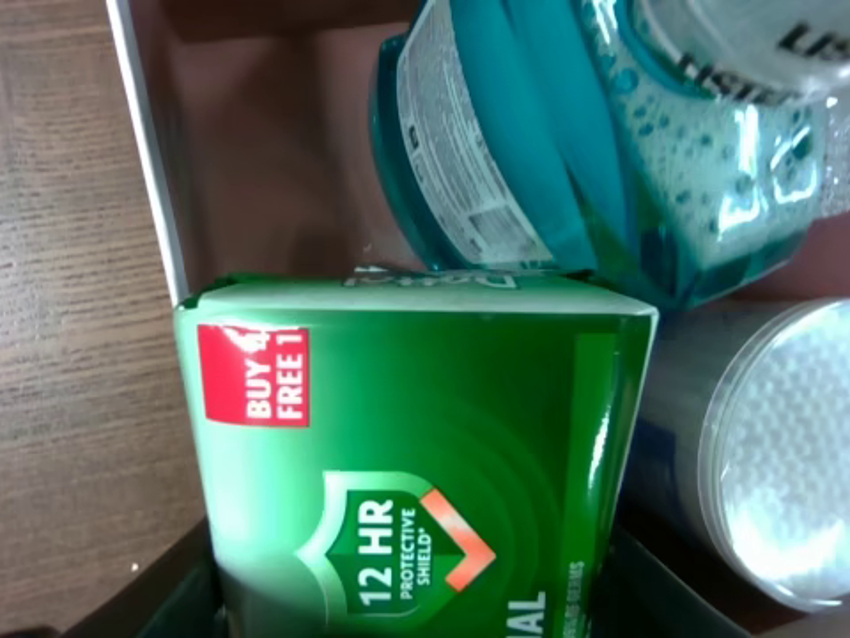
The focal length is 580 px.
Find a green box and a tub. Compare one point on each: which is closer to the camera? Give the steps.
Green box: pixel (411, 463), depth ≈ 6.4 cm
Tub: pixel (836, 445), depth ≈ 14.3 cm
Compare the depths: 6.4 < 14.3
Closer: green box
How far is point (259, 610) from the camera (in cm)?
7.0
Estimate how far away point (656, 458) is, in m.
0.150
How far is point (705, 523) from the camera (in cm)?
13.9
